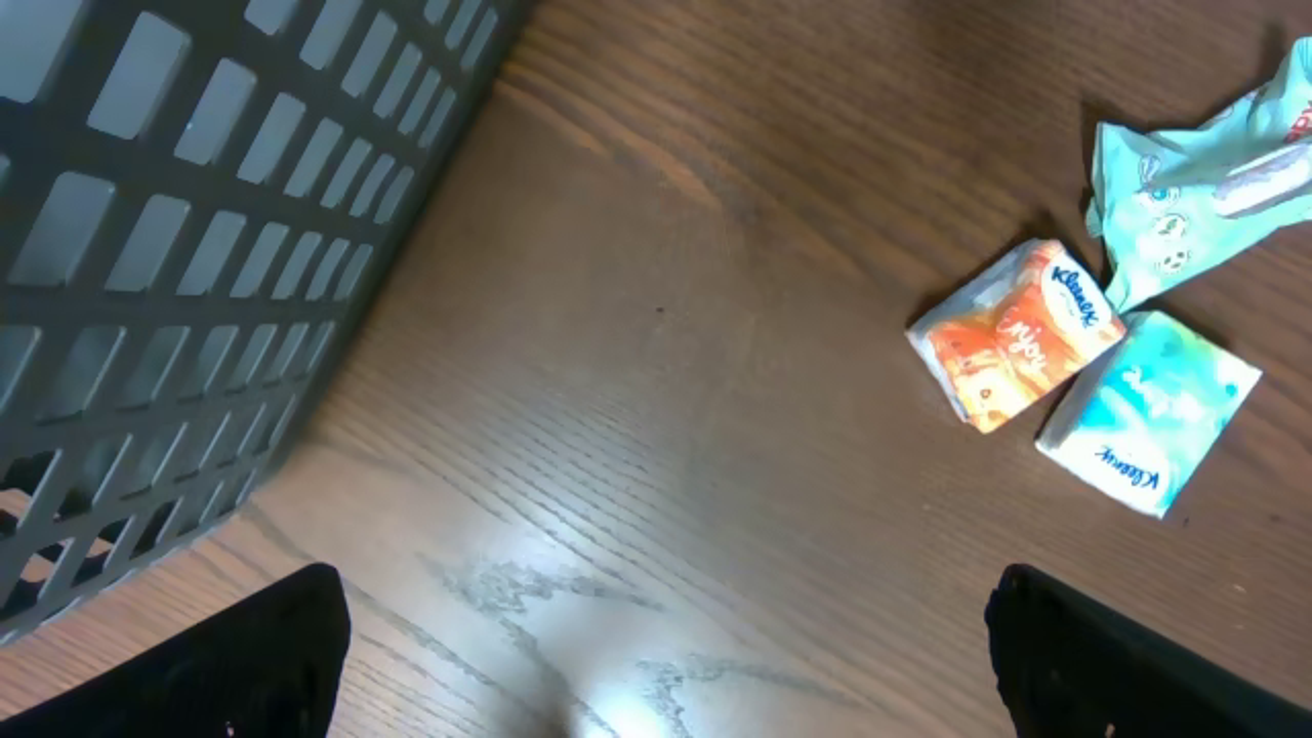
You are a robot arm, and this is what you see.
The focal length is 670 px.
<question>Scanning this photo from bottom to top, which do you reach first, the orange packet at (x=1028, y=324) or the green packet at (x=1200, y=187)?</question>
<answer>the orange packet</answer>
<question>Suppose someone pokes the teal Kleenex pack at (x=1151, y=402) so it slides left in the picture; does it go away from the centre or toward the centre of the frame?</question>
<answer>toward the centre</answer>
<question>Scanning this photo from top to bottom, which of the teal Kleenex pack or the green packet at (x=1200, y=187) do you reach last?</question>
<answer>the teal Kleenex pack</answer>
